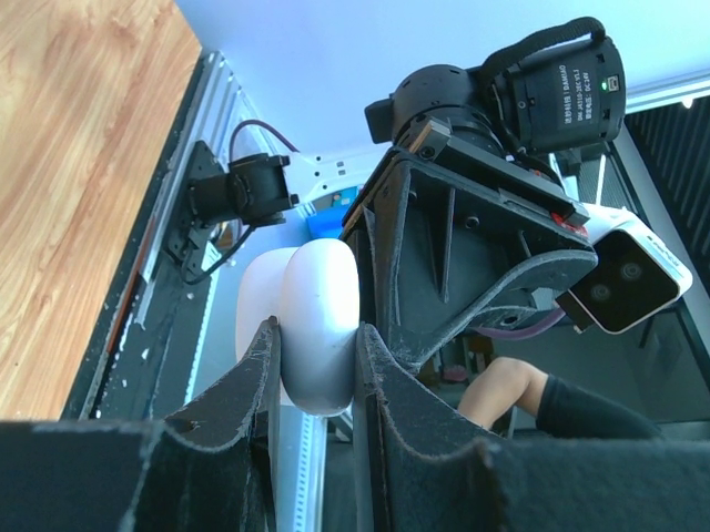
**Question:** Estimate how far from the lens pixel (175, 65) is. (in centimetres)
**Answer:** Approximately 65.7 cm.

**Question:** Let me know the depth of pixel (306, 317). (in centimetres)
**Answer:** Around 13.1 cm.

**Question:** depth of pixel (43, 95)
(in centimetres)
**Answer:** Around 42.9 cm.

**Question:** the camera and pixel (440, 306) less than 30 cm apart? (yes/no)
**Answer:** yes

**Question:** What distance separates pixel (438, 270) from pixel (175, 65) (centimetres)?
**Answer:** ~62.4 cm

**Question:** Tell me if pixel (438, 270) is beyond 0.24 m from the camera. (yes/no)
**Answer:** no

